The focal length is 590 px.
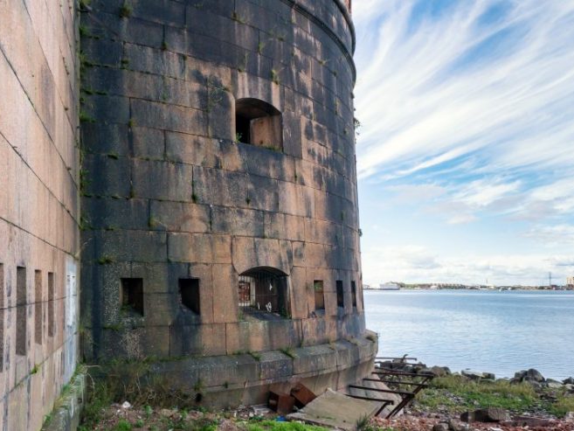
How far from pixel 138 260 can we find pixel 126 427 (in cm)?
230

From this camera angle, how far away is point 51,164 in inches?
211

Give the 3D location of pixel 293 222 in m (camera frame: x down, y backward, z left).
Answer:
(0.12, -9.88, -0.12)

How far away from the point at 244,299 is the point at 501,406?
9.24 metres

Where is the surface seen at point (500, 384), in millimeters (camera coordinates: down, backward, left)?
(5335, -18925, -6742)

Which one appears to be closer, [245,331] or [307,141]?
[245,331]

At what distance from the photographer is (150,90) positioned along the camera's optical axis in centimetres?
832

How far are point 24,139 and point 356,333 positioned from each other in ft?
28.5

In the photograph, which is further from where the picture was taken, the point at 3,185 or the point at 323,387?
the point at 323,387

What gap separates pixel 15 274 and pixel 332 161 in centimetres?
817

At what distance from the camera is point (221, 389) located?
322 inches

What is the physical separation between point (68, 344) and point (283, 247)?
3974 millimetres

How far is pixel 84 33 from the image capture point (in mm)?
7999

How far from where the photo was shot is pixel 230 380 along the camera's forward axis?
27.1 ft

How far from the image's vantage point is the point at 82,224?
25.3ft

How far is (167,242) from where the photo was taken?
26.8ft

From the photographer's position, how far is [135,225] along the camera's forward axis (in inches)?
315

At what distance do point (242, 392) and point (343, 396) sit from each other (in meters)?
1.96

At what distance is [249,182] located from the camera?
362 inches

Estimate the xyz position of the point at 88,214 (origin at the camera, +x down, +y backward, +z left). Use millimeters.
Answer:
(-12, -7760, 2610)

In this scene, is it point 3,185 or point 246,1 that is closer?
point 3,185

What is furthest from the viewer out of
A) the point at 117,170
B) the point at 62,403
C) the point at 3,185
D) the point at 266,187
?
the point at 266,187

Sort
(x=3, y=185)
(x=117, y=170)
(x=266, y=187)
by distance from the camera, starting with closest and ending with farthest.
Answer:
(x=3, y=185) → (x=117, y=170) → (x=266, y=187)
